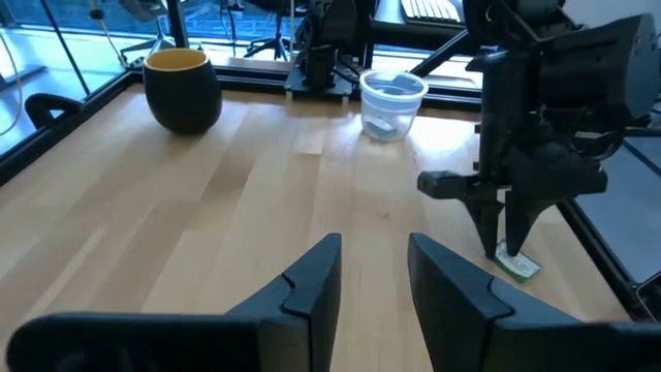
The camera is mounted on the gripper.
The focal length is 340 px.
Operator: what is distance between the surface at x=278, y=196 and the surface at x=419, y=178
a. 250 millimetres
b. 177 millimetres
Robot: b
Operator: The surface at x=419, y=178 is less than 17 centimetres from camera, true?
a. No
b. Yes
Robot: a
